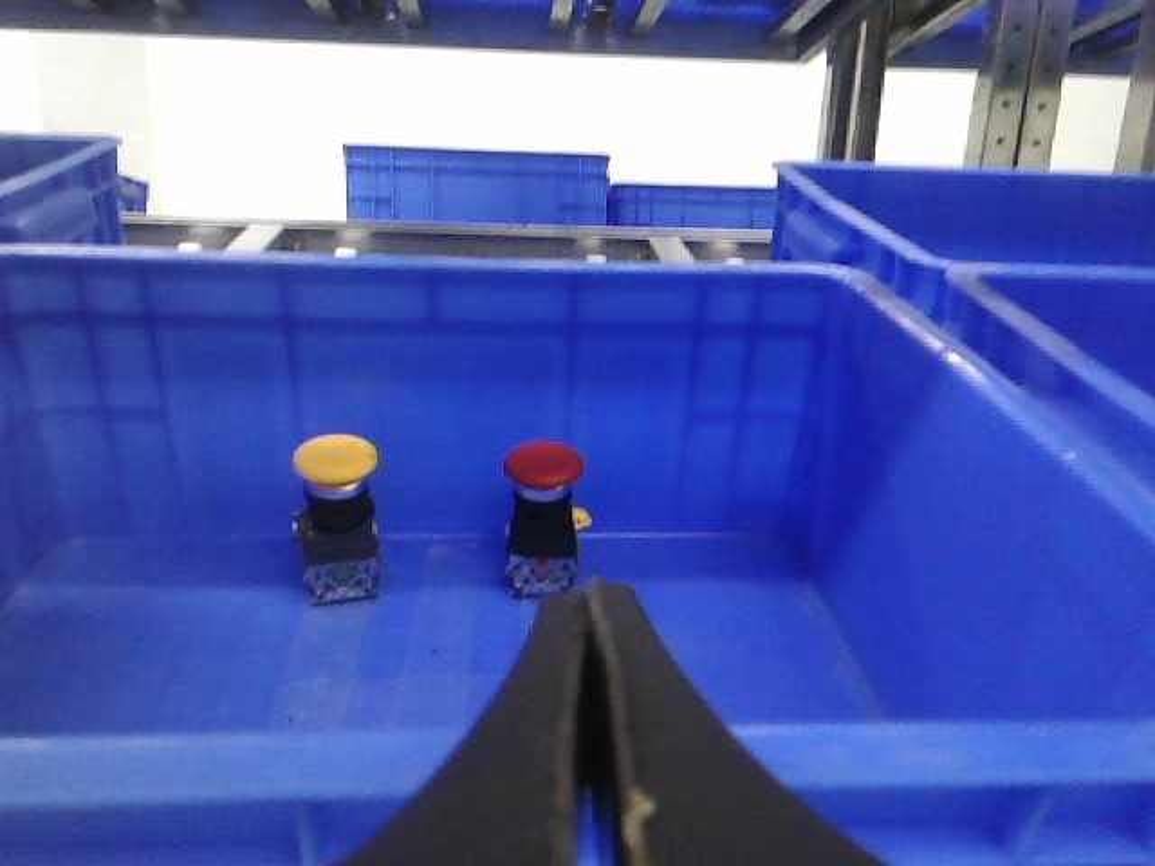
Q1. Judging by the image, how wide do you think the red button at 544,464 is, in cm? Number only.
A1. 3.6

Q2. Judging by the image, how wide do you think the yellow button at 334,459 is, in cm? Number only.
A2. 3.7

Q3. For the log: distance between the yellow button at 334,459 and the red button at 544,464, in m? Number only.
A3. 0.095

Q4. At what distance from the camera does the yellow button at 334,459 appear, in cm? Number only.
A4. 40.2

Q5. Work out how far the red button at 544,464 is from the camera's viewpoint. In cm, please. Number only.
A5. 41.1

